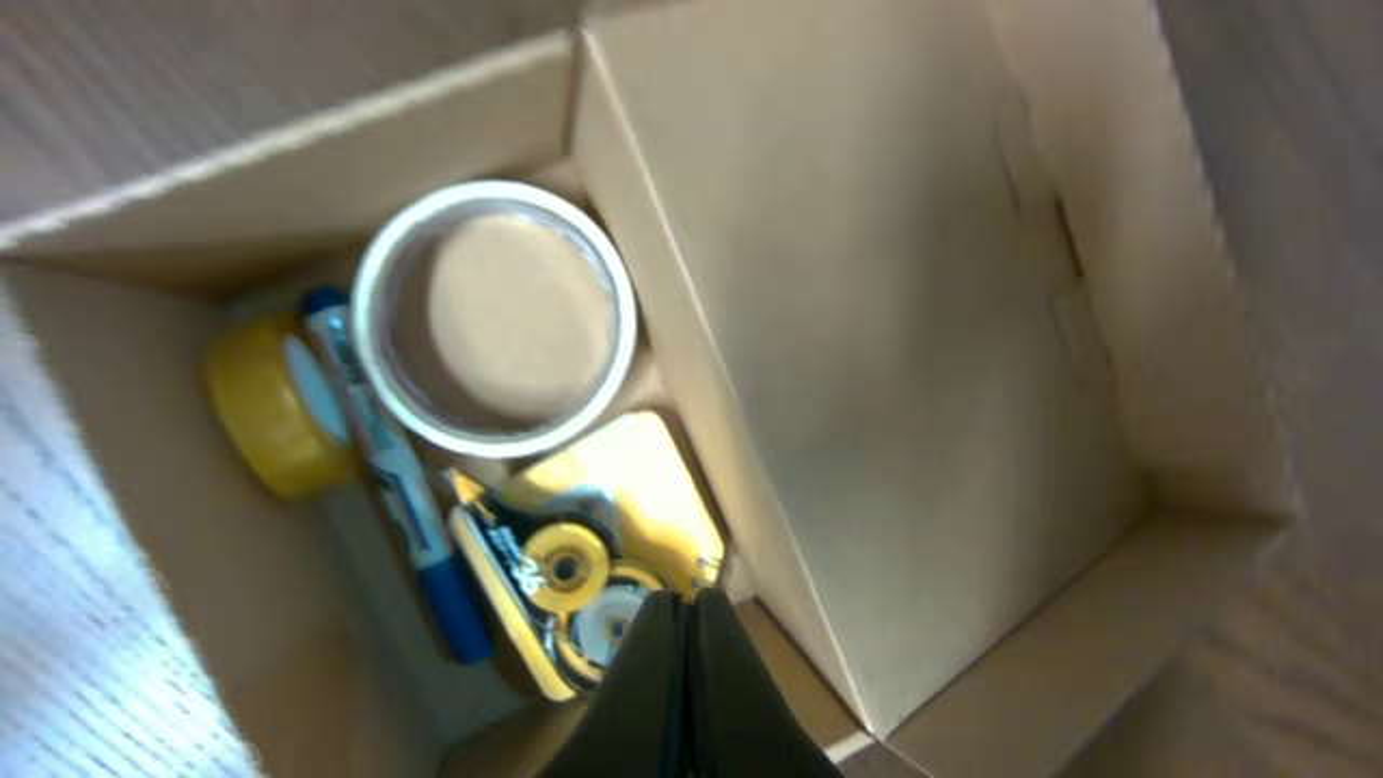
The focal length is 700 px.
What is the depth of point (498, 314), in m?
0.253
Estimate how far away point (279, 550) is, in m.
0.208
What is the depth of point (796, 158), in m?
0.175
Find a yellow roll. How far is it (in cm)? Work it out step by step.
Position in the image: (266, 381)
Opposite edges: (241, 327), (312, 494)
Apparent size = sqrt((312 - 241)**2 + (494 - 327)**2) = 181 px
Real size ~ 5.4 cm
Distance from the camera = focal length * real size / apparent size = 700 * 5.4 / 181 = 20.9 cm
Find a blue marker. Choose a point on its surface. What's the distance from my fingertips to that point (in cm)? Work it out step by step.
Where the fingertips would meet: pixel (683, 643), depth ~ 9.5 cm
Blue marker: pixel (377, 433), depth ~ 23.3 cm
Forward = object depth - fingertip depth = 23.3 - 9.5 = 13.8 cm
Right of the fingertips ~ -10.2 cm
Down from the fingertips ~ -1.9 cm
Straight-line distance = sqrt(forward**2 + right**2 + down**2) = sqrt(13.8**2 + (-10.2)**2 + (-1.9)**2) = 17.3 cm
